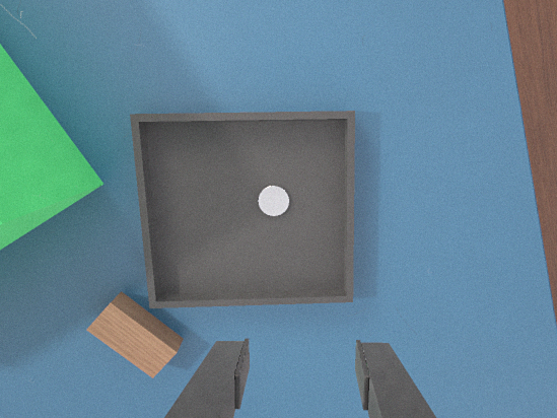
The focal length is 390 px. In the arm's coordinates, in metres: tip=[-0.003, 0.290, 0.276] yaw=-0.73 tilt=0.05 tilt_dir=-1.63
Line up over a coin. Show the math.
Coin: at (273, 200)
Where the gripper would land: (296, 194)
Error right in the image ≈ -0.015 m
Error up in the image ≈ -0.004 m
Image right, in the arm's axes = (cos(yaw), sin(yaw)) = (cos(-0.73), sin(-0.73)) = (0.745, -0.667)
Image up, in the arm's axes = (-sin(yaw), cos(yaw)) = (0.667, 0.745)
Move = error right · image right + error up · image up = -0.015 · (0.745, -0.667) + (-0.004) · (0.667, 0.745) = (-0.014, 0.007) m
Goal = tip + move = (-0.003, 0.290) + (-0.014, 0.007) = (-0.017, 0.297) m
Length of the move = √((-0.014)² + 0.007²) = 0.016 m
Lined up already (within 0.02 m)? 0.016 < 0.02, so yes
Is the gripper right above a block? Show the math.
Block: at (136, 335)
Where the gripper would land: (296, 194)
Error right in the image ≈ -0.110 m
Error up in the image ≈ -0.099 m
Image right, in the arm's axes = (cos(yaw), sin(yaw)) = (cos(-0.73), sin(-0.73)) = (0.745, -0.667)
Image up, in the arm's axes = (-sin(yaw), cos(yaw)) = (0.667, 0.745)
Move = error right · image right + error up · image up = -0.110 · (0.745, -0.667) + (-0.099) · (0.667, 0.745) = (-0.148, 0.000) m
Goal = tip + move = (-0.003, 0.290) + (-0.148, 0.000) = (-0.151, 0.290) m
Length of the move = √((-0.148)² + 0.000²) = 0.148 m
Lined up (within 0.02 m)? 0.148 ≥ 0.02, so no
